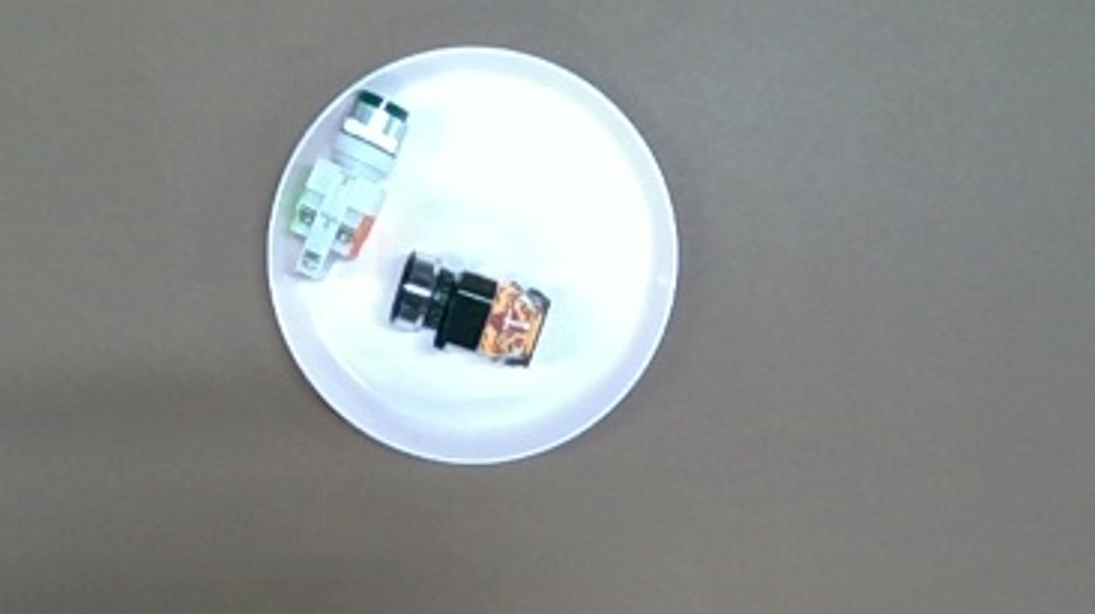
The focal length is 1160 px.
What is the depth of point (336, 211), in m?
0.496
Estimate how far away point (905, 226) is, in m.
0.538
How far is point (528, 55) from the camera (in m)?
0.519
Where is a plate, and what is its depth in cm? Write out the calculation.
Position in the image: (528, 184)
Endpoints: (472, 49), (472, 462)
Apparent size = 462 - 49 = 413 px
Actual size ≈ 18.4 cm
Depth = focal length × actual size / apparent size = 1160 × 18.4 / 413 = 51.7 cm
